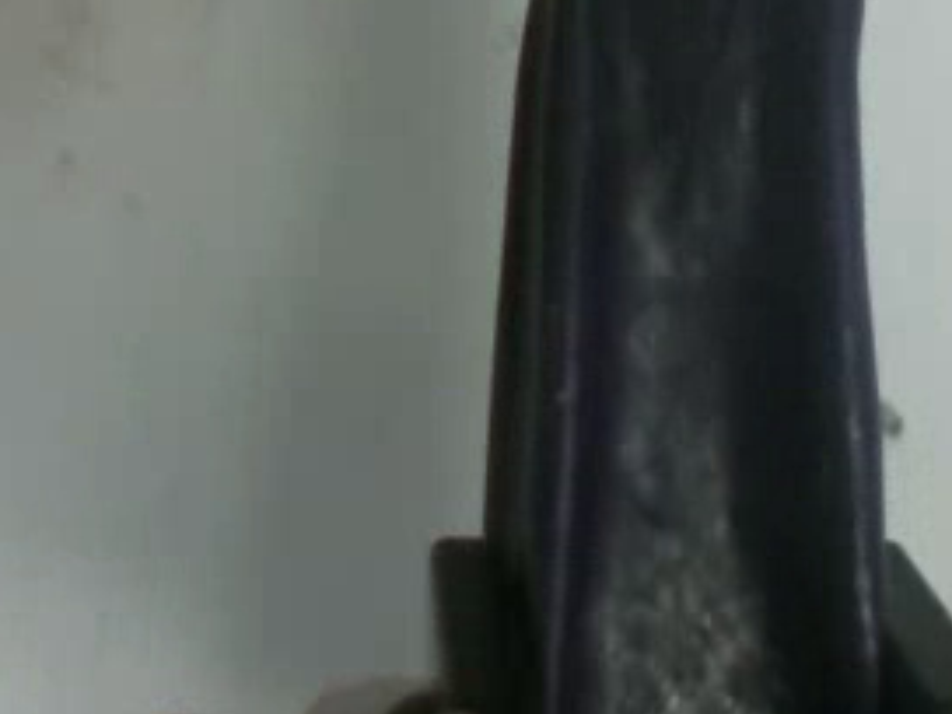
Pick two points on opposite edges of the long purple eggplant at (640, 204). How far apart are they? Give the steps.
Physical size ≈ 2.8 cm
Edge pixels: (508, 204), (858, 206)
Apparent size = √((858 − 508)² + (206 − 204)²) = 350 px
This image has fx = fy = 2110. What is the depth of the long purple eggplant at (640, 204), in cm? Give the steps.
Depth = focal length × physical size ÷ apparent size = 2110 × 2.8 ÷ 350 = 16.9 cm
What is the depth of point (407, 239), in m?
0.286
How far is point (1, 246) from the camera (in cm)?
28.8
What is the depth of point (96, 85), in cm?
29.1
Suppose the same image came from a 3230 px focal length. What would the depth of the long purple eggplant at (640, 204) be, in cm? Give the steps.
Depth = focal length × physical size ÷ apparent size = 3230 × 2.8 ÷ 350 = 25.8 cm
